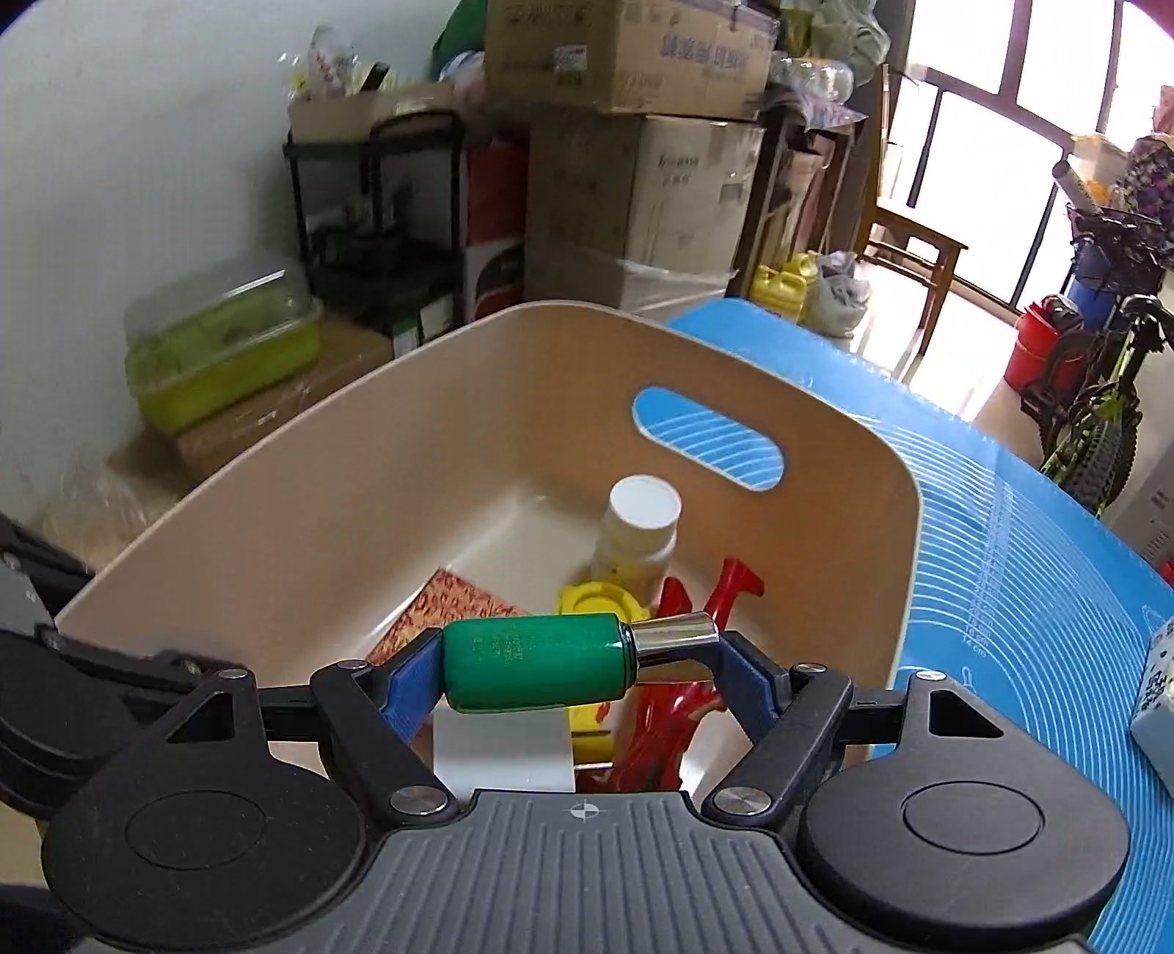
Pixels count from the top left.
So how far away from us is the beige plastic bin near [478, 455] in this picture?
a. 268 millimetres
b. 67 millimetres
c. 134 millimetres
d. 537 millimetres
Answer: a
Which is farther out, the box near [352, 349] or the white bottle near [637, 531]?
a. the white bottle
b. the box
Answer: b
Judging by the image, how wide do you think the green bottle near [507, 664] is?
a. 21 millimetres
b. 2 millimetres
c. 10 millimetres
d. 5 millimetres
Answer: a
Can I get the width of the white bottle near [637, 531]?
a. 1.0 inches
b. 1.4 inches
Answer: b
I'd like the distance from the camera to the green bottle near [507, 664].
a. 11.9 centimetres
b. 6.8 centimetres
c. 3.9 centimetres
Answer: a
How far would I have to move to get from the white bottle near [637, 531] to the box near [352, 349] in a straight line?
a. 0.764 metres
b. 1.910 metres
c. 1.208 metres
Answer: a
